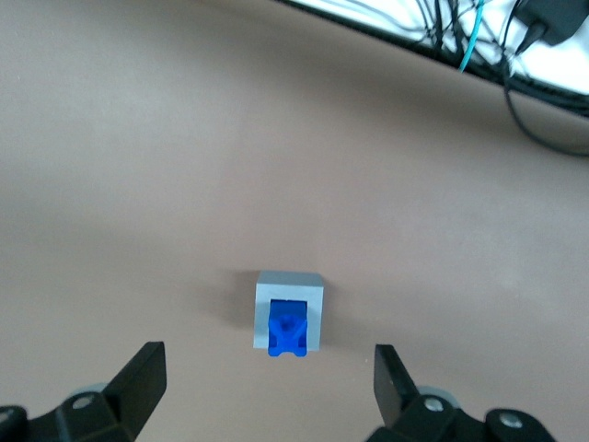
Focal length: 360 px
Operator: How far is the spot at pixel (528, 16) from where the picture was taken in inches? A rough figure will do.
Robot: Roughly 21 inches
Operator: Find the depth of the spot at pixel (67, 250). Give it in inches. A rough figure will do.
Robot: Roughly 21 inches
Operator: For this image, determine the depth of the spot at pixel (242, 75). Give it in inches. A rough figure will do.
Robot: Roughly 21 inches
Operator: Estimate how far from the lens the spot at pixel (539, 40) is. Give it in inches. A rough figure will do.
Robot: Roughly 22 inches
Operator: Looking at this photo, what's the depth of the spot at pixel (104, 94) in inches? A rough figure will do.
Robot: Roughly 21 inches
Operator: If I'm looking through this camera, how far away is the spot at pixel (259, 372) in inches? A rough figure will do.
Robot: Roughly 22 inches
Operator: What's the range from the camera to the spot at pixel (486, 254) in inches? A rough figure will do.
Robot: Roughly 22 inches
